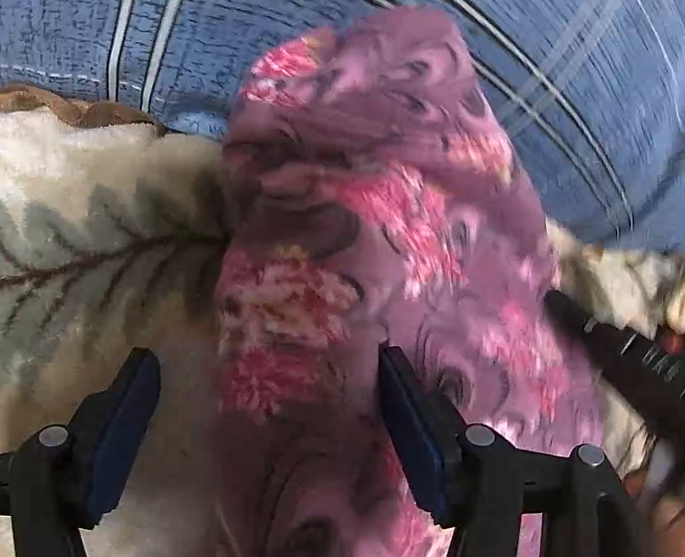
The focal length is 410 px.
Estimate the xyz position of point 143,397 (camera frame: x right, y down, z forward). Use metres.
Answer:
(-0.049, 0.031, 0.091)

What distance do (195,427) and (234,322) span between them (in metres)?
0.039

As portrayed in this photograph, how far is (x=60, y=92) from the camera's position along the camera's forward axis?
0.119 m

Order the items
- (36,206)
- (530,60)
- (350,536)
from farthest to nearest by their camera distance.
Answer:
(530,60)
(36,206)
(350,536)

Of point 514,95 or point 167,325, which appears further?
point 514,95

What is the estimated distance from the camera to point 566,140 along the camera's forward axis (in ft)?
0.737

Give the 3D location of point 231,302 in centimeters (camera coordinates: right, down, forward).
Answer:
(-2.8, 0.6, 10.3)

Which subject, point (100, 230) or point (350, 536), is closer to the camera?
point (350, 536)

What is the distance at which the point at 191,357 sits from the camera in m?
0.119

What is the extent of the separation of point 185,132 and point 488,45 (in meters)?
0.142

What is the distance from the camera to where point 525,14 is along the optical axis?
0.477ft

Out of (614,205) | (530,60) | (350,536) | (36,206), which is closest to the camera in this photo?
(350,536)

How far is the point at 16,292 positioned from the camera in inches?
3.55

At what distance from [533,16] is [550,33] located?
1.6cm

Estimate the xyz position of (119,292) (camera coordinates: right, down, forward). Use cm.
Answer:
(-6.8, 0.5, 11.2)

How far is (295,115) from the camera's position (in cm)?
11.1

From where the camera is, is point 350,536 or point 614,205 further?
point 614,205

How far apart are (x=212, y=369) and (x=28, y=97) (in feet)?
0.424

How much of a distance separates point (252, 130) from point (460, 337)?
0.090m

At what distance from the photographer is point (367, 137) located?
0.373 feet

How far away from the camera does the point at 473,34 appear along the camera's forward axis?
15.1 cm

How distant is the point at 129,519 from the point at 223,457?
38 mm

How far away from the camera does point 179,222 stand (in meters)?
0.135
